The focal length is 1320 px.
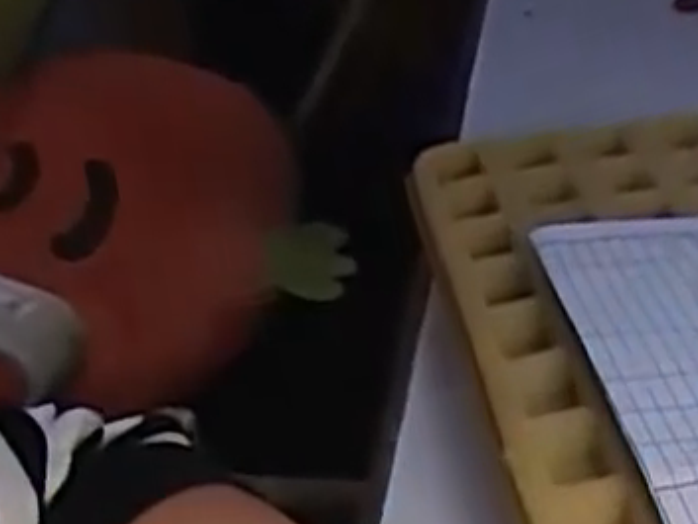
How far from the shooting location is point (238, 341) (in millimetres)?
1067

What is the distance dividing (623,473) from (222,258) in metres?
0.813

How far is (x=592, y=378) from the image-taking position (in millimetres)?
320

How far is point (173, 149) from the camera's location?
43.20 inches

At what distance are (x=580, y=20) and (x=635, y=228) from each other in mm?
601

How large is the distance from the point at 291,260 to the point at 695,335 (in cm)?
75.7

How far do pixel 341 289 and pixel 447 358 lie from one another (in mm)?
647

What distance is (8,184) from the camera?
1022 millimetres

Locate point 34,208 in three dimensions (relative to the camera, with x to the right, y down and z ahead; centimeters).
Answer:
(-24.6, -4.1, 108.5)

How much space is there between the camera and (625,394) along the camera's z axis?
0.307m

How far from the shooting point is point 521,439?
31.0 cm

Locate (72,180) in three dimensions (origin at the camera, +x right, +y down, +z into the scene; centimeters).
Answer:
(-21.5, -6.3, 107.6)

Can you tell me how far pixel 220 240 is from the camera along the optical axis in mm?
1098

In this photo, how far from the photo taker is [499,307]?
0.358m

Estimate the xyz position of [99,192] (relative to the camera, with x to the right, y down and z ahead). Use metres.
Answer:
(-0.193, -0.053, 1.068)

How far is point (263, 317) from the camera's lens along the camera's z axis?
41.22 inches
